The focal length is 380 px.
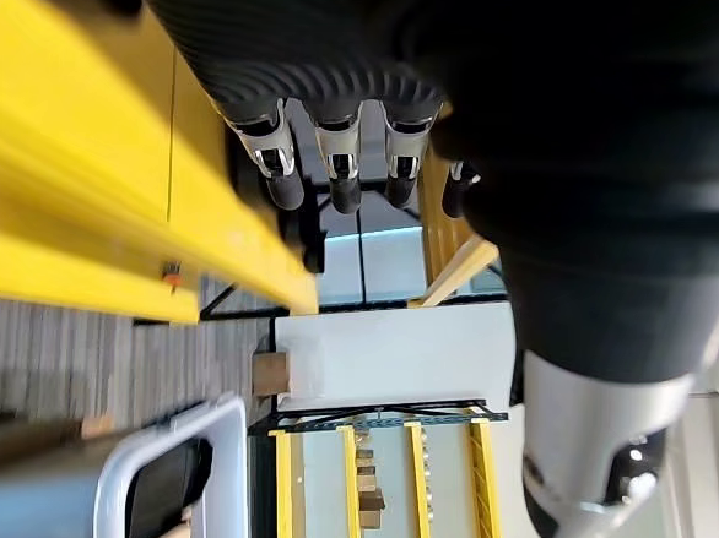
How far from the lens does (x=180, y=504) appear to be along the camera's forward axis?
0.516 meters

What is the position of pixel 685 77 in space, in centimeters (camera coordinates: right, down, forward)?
(3.7, -2.2, 4.5)

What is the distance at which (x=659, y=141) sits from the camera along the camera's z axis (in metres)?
0.048

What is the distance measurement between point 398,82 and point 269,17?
29 mm

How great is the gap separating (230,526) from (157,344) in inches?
23.56

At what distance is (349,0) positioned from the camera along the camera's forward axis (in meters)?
0.066

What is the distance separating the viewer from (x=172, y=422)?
48.4 centimetres

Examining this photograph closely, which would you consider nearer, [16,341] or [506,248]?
[506,248]

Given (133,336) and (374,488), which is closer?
(133,336)

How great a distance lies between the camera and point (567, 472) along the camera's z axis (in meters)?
0.073

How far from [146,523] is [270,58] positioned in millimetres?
547

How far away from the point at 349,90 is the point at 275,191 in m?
0.098

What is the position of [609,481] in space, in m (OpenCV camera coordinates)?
(0.047, 0.040, 0.069)

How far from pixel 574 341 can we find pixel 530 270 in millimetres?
14

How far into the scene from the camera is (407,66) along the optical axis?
72mm

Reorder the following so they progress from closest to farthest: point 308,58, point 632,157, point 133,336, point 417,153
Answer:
point 632,157 → point 308,58 → point 417,153 → point 133,336

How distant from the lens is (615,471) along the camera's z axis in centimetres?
6.8

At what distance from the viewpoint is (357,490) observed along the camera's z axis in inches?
66.60

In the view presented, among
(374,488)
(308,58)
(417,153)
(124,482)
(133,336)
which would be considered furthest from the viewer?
(374,488)

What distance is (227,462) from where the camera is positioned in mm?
627

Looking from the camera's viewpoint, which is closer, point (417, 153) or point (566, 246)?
point (566, 246)

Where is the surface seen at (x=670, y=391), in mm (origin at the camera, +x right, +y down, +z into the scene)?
(50, 20, 61)
